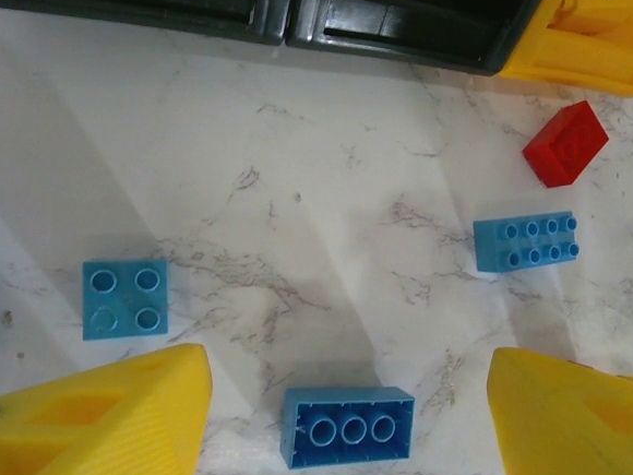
Query: If the gripper and the blue brick at column 124, row 292 were listed in the camera's left-to-right order, would the blue brick at column 124, row 292 come first?
(1) yes (2) no
Result: (1)
Query: Swiping on a touchscreen showing this image from the blue brick at column 124, row 292 straight over to the blue lego at column 331, row 425, would the swipe go left or right?
(1) right (2) left
Result: (1)
Query: If the photo is trimmed a little at a time from the bottom, which of the blue lego at column 331, row 425 or the blue brick at column 124, row 292 gets cut off first?
(1) the blue brick (2) the blue lego
Result: (2)
Query: Cropping in from just one edge, from which edge, bottom or top, would the blue brick at column 124, row 292 survive longer than the blue lego at column 331, row 425?
(1) top (2) bottom
Result: (2)
